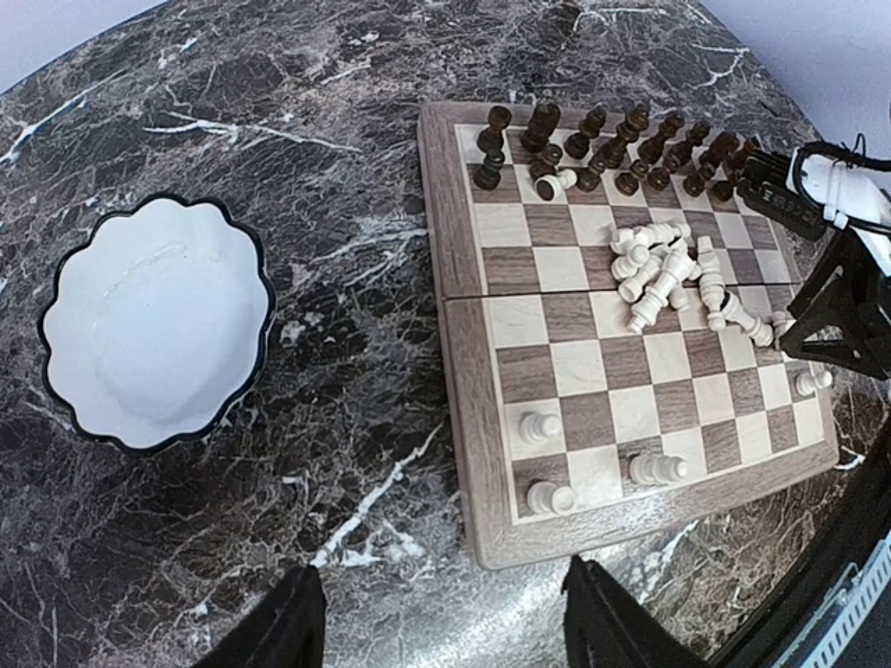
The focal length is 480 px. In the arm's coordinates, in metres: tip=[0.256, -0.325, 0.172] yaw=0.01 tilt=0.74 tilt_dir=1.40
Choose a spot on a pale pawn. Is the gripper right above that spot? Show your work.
Pale pawn: at (648, 469)
Spot straight below the gripper: (396, 526)
Gap right in the picture ≈ 0.129 m
Gap up in the picture ≈ 0.024 m
Picture right, in the arm's axes = (cos(yaw), sin(yaw)) = (cos(0.01), sin(0.01)) = (1.000, 0.010)
Picture up, in the arm's axes = (-sin(yaw), cos(yaw)) = (-0.010, 1.000)
Move = gap right × picture right + gap up × picture up = 0.129 × (1.000, 0.010) + 0.024 × (-0.010, 1.000) = (0.129, 0.025) m
Target = tip + move = (0.256, -0.325) + (0.129, 0.025) = (0.385, -0.300) m
Distance to move = √(0.129² + 0.025²) = 0.131 m
Lined up (within 0.02 m)? 0.131 ≥ 0.02, so no
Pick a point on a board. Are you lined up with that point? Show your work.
Board: at (533, 316)
Spot straight below the gripper: (396, 526)
Gap right in the picture ≈ 0.073 m
Gap up in the picture ≈ 0.111 m
Picture right, in the arm's axes = (cos(yaw), sin(yaw)) = (cos(0.01), sin(0.01)) = (1.000, 0.010)
Picture up, in the arm's axes = (-sin(yaw), cos(yaw)) = (-0.010, 1.000)
Move = gap right × picture right + gap up × picture up = 0.073 × (1.000, 0.010) + 0.111 × (-0.010, 1.000) = (0.072, 0.112) m
Target = tip + move = (0.256, -0.325) + (0.072, 0.112) = (0.328, -0.213) m
Distance to move = √(0.072² + 0.112²) = 0.133 m
Lined up (within 0.02 m)? 0.133 ≥ 0.02, so no
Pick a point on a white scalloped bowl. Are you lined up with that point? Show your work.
White scalloped bowl: at (156, 323)
Spot straight below the gripper: (396, 526)
Gap right in the picture ≈ -0.142 m
Gap up in the picture ≈ 0.108 m
Picture right, in the arm's axes = (cos(yaw), sin(yaw)) = (cos(0.01), sin(0.01)) = (1.000, 0.010)
Picture up, in the arm's axes = (-sin(yaw), cos(yaw)) = (-0.010, 1.000)
Move = gap right × picture right + gap up × picture up = -0.142 × (1.000, 0.010) + 0.108 × (-0.010, 1.000) = (-0.143, 0.107) m
Target = tip + move = (0.256, -0.325) + (-0.143, 0.107) = (0.113, -0.218) m
Distance to move = √((-0.143)² + 0.107²) = 0.179 m
Lined up (within 0.02 m)? 0.179 ≥ 0.02, so no
